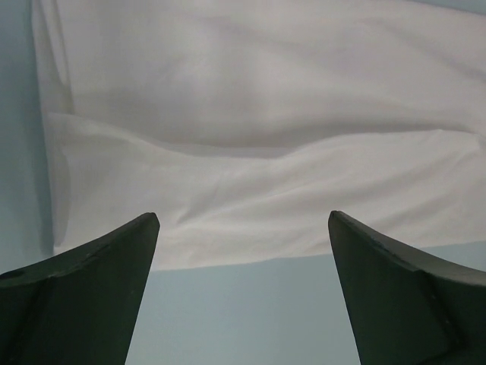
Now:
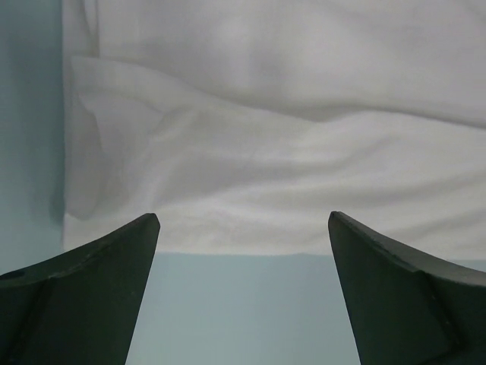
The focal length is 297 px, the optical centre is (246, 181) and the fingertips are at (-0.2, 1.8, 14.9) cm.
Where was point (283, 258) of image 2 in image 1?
[260, 265]
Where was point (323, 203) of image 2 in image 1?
[293, 210]
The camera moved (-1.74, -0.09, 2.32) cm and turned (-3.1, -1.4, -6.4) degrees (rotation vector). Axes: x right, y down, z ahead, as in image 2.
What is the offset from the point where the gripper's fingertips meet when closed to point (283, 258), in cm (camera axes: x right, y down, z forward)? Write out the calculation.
In image 1: (260, 265)
Lens distortion: small
Corrected for the turn = (260, 265) rotated by (3.1, 1.4, 6.4) degrees = (259, 249)
Disparity in x = 259 - 283 = -24 px
Pixels from centre = 259 - 246 = 13 px
Depth = (focal length * move right - pixels from centre * move ahead) / disparity = (297 * (-1.74) - 13 * 2.32) / (-24) = (-516.78 - 30.16) / (-24) = -546.94 / (-24) = 22.8 cm
Right of the camera = (x - centre x) * depth / focal length = (283 - 246) * 22.8 / 297 = 2.8 cm
Down from the camera = (y - centre y) * depth / focal length = (258 - 181) * 22.8 / 297 = 5.9 cm
Offset = (right, down, depth) - fingertips = (2.8, 5.9, 22.8) - (-0.2, 1.8, 14.9) = (3.0, 4.1, 7.9) cm
Between the fingers? no
